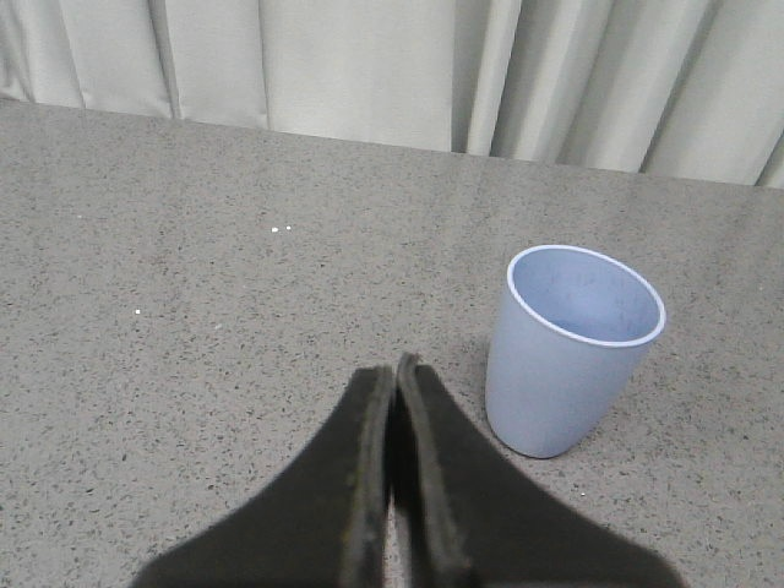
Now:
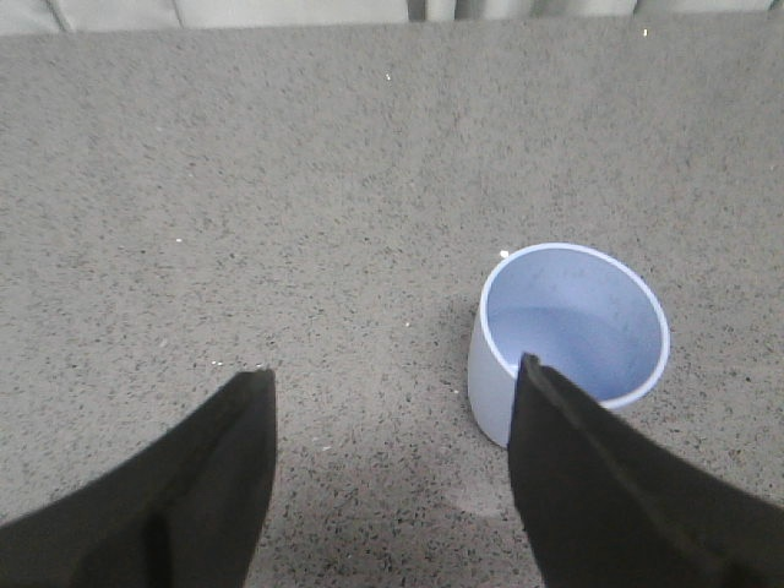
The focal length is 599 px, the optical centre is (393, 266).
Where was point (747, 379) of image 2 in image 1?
[745, 437]
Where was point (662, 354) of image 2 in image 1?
[660, 323]
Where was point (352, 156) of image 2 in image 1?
[396, 227]
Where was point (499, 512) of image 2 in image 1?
hidden
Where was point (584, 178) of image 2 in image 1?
hidden
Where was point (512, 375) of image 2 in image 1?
[533, 316]
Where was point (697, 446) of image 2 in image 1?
[699, 482]
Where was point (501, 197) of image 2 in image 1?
hidden
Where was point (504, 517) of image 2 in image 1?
hidden
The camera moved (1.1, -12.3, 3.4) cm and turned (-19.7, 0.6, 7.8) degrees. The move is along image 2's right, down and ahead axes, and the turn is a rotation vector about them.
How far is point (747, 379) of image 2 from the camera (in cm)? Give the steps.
In image 1: (745, 437)
Lens distortion: small
With the camera's turn undone = (745, 437) rotated by (19.7, -0.6, -7.8) degrees = (734, 180)
Parallax in y = 180 - 379 = -199 px
Pixels from centre = 180 - 266 = -86 px
Depth = (focal length · move down - pixels from centre · move ahead) / parallax = (599 · (-12.3) - (-86) · 3.4) / (-199) = (-7367.7 - (-292.4)) / (-199) = -7075.3 / (-199) = 35.6 cm
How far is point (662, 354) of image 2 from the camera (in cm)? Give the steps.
In image 1: (660, 323)
Lens distortion: small
With the camera's turn undone = (660, 323) rotated by (19.7, -0.6, -7.8) degrees = (653, 76)
Parallax in y = 76 - 354 = -278 px
Pixels from centre = 76 - 266 = -190 px
Depth = (focal length · move down - pixels from centre · move ahead) / parallax = (599 · (-12.3) - (-190) · 3.4) / (-278) = (-7367.7 - (-646)) / (-278) = -6721.7 / (-278) = 24.2 cm
